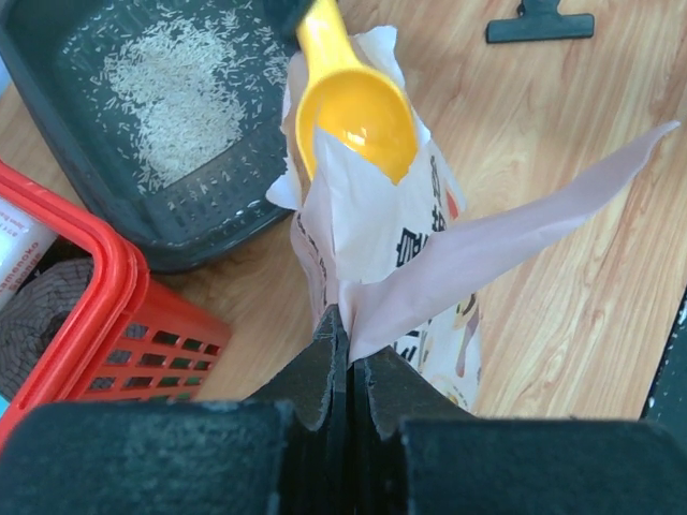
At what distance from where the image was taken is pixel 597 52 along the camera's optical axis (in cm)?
43.9

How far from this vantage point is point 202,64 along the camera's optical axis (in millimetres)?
485

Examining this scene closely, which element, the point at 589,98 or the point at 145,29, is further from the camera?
the point at 145,29

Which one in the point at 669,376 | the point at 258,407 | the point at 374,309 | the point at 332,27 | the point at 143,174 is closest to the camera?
the point at 258,407

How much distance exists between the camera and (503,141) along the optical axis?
0.431 m

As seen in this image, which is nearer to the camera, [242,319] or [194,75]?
[242,319]

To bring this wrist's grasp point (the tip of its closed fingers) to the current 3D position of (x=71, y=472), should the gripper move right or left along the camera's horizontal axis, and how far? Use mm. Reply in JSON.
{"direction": "left", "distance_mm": 20}

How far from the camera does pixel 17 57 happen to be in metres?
0.395

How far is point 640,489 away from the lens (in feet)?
0.096

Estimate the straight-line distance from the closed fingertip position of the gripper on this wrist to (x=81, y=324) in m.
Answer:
0.111

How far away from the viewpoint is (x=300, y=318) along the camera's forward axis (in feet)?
1.370

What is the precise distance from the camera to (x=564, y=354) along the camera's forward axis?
38.2 cm

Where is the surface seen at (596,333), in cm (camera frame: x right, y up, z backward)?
(21.2, -6.4, -38.2)

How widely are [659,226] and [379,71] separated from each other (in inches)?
12.64

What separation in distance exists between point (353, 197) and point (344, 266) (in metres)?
0.027

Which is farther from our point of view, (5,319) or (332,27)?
(5,319)

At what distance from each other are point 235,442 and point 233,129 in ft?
1.523

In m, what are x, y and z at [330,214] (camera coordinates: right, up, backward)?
(-0.004, 0.013, -0.143)

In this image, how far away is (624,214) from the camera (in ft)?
1.316

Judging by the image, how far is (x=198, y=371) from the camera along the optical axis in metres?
0.371

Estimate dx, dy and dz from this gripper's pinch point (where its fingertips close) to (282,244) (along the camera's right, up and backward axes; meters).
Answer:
(-0.059, 0.031, -0.287)

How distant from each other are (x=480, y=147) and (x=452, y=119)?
0.039 meters

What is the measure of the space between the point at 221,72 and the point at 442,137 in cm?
23.7

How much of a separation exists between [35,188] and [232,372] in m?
0.254

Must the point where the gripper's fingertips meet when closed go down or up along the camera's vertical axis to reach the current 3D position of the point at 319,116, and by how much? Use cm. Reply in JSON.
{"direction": "up", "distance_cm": 8.5}

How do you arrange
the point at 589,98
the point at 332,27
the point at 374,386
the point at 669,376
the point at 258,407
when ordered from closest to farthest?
the point at 258,407, the point at 374,386, the point at 332,27, the point at 669,376, the point at 589,98

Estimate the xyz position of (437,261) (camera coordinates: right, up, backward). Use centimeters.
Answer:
(2.4, -0.1, -12.0)
